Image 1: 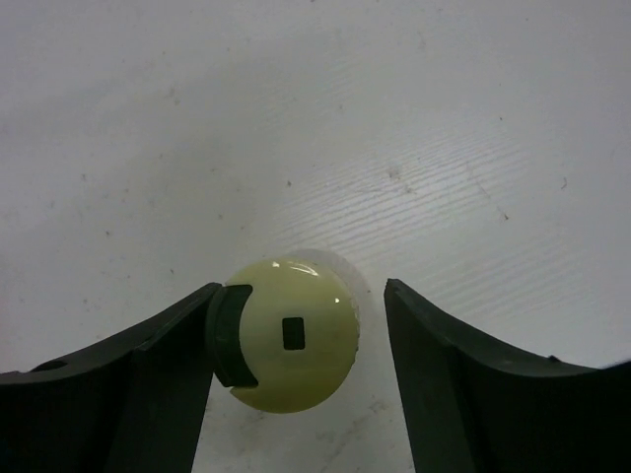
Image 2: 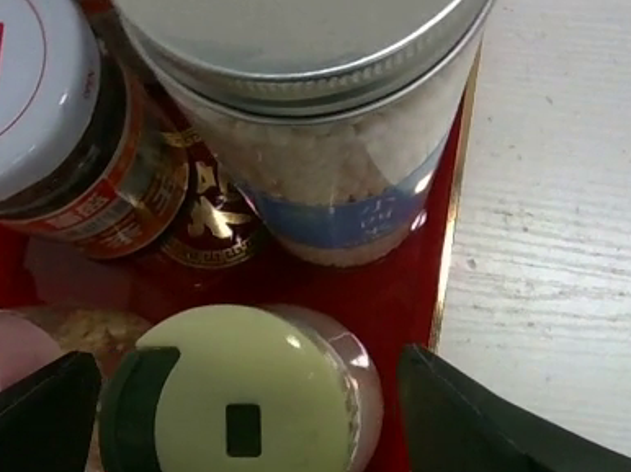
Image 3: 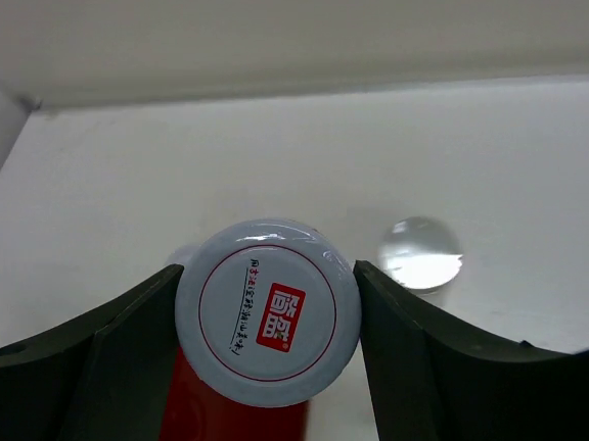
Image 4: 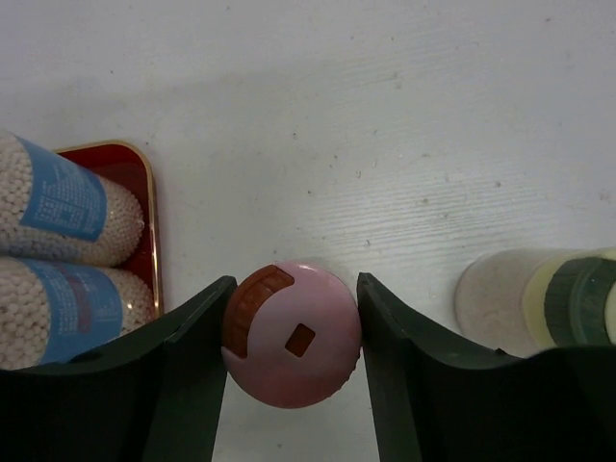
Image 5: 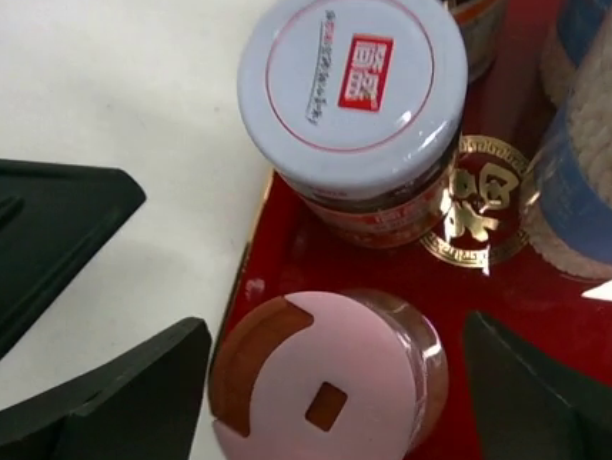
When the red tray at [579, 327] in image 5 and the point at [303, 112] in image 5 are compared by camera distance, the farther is the red tray at [579, 327] in image 5.
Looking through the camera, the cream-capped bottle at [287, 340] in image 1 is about 5 inches away.
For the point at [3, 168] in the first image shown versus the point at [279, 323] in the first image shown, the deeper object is the point at [3, 168] in the first image shown.
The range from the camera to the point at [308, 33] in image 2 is 3 inches.
